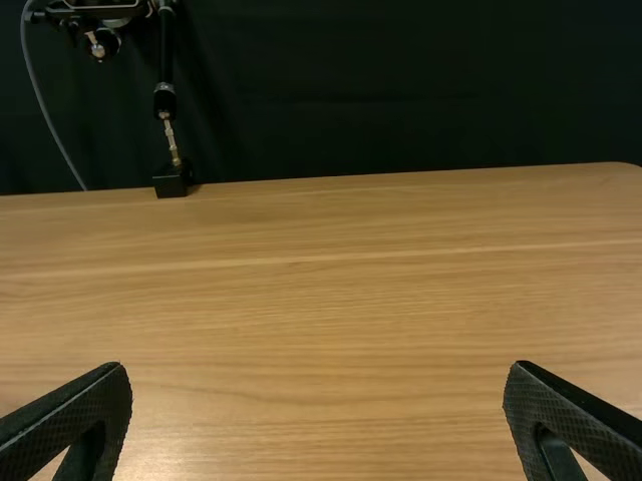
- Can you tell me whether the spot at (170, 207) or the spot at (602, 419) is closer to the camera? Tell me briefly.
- Going with the spot at (602, 419).
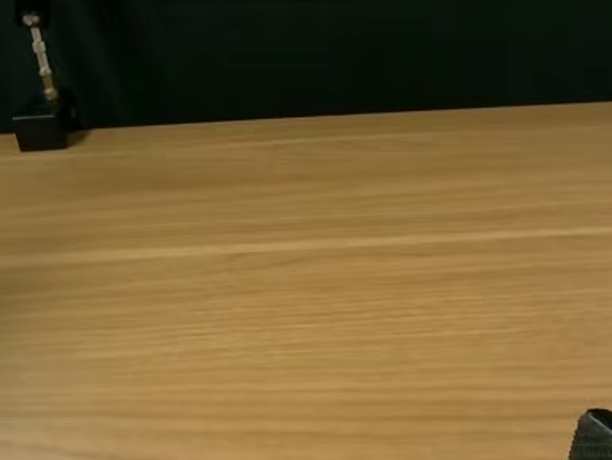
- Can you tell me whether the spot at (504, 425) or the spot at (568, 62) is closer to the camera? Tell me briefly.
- Going with the spot at (504, 425).
